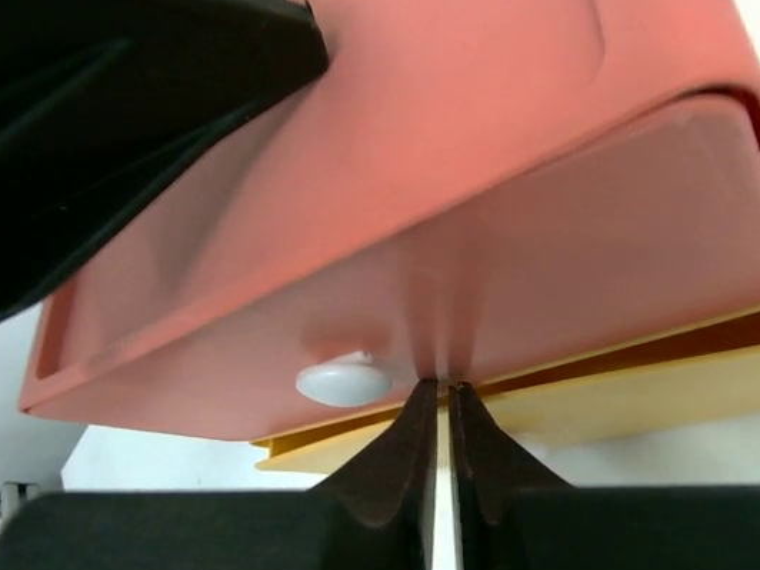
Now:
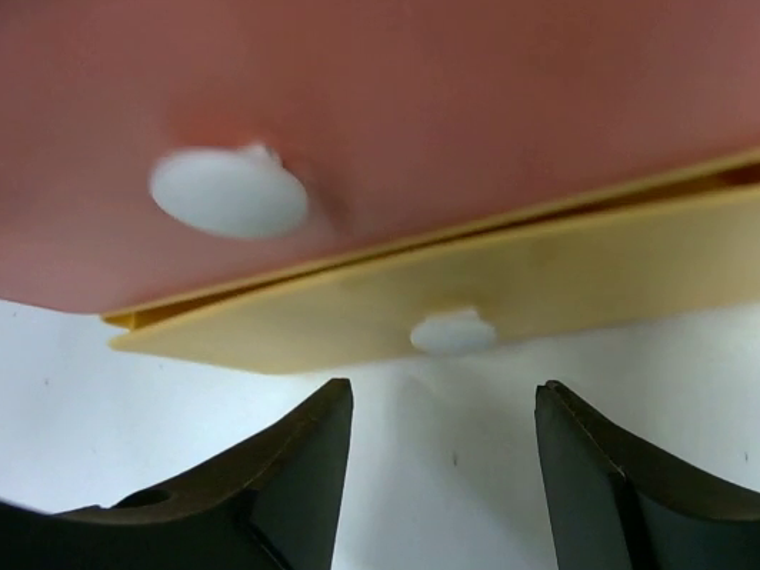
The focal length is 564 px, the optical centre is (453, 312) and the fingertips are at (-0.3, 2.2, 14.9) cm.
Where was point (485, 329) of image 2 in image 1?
[539, 445]
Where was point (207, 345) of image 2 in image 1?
[327, 462]
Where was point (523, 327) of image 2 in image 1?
[562, 441]
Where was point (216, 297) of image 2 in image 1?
[332, 431]
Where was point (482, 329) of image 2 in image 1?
[537, 445]
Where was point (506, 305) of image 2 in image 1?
[544, 430]
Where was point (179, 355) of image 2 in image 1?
[309, 470]
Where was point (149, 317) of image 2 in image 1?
[286, 446]
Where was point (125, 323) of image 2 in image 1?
[264, 445]
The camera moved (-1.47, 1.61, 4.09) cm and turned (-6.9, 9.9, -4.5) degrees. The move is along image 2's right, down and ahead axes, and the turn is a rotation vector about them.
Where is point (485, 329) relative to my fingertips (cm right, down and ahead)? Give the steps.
Same point in image 1: (539, 445)
Lens distortion: small
With the camera's turn undone = (539, 445) rotated by (6.9, -9.9, 4.5) degrees = (432, 376)
Parallax in x = 432 - 485 = -53 px
Pixels from centre = 432 - 453 = -21 px
Depth = (focal length × move right - pixels from centre × move ahead) / parallax = (564 × (-1.47) - (-21) × 4.09) / (-53) = (-829.08 - (-85.89)) / (-53) = -743.19 / (-53) = 14.0 cm
Right of the camera = (x - centre x) × depth / focal length = (485 - 453) × 14.0 / 564 = 0.8 cm
Down from the camera = (y - centre y) × depth / focal length = (329 - 312) × 14.0 / 564 = 0.4 cm
Offset = (right, down, depth) - fingertips = (0.8, 0.4, 14.0) - (-0.3, 2.2, 14.9) = (1.1, -1.8, -0.9) cm
Between the fingers? no
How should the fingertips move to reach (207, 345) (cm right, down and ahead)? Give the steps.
Same point in image 1: (327, 462)
Lens distortion: small
With the camera's turn undone = (327, 462) rotated by (6.9, -9.9, 4.5) degrees = (215, 383)
Parallax in y = 383 - 345 = 38 px
Pixels from centre = 383 - 312 = 71 px
Depth = (focal length × move down - pixels from centre × move ahead) / parallax = (564 × 1.61 - 71 × 4.09) / 38 = (908.04 - 290.39) / 38 = 617.65 / 38 = 16.3 cm
Right of the camera = (x - centre x) × depth / focal length = (207 - 453) × 16.3 / 564 = -7.1 cm
Down from the camera = (y - centre y) × depth / focal length = (345 - 312) × 16.3 / 564 = 1.0 cm
Offset = (right, down, depth) - fingertips = (-7.1, 1.0, 16.3) - (-0.3, 2.2, 14.9) = (-6.8, -1.2, 1.4) cm
Between the fingers? no
